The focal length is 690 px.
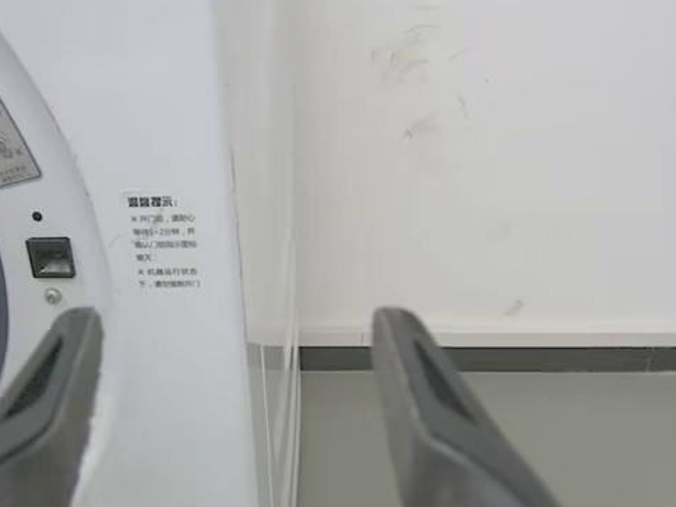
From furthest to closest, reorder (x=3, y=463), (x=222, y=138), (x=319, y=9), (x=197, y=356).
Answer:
(x=319, y=9) → (x=197, y=356) → (x=222, y=138) → (x=3, y=463)

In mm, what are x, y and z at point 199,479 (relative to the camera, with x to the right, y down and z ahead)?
(-78, 127, 373)

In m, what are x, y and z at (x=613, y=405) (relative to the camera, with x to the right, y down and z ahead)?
(0.375, 0.211, 1.003)

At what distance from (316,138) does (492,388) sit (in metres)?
0.443

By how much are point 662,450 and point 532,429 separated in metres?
0.154

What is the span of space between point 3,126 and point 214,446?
19.7cm

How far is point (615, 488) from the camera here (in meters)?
0.861

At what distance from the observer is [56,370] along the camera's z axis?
90 millimetres

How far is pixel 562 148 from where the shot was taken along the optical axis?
922 millimetres

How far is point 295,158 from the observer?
3.016 ft

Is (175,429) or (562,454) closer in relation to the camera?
(175,429)

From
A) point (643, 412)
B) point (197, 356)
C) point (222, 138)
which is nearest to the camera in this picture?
point (222, 138)

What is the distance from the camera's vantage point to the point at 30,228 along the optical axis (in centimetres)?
32.6

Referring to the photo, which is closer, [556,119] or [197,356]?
[197,356]

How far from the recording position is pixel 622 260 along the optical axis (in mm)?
987

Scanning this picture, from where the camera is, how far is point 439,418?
91 millimetres

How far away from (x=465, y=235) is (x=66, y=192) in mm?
724

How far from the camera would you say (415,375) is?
0.099 m

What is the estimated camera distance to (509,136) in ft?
3.000

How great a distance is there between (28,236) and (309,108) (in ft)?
1.997

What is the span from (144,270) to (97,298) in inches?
1.83

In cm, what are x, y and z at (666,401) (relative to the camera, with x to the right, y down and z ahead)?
(44.7, 20.5, 101.0)

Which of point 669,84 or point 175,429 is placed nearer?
point 175,429
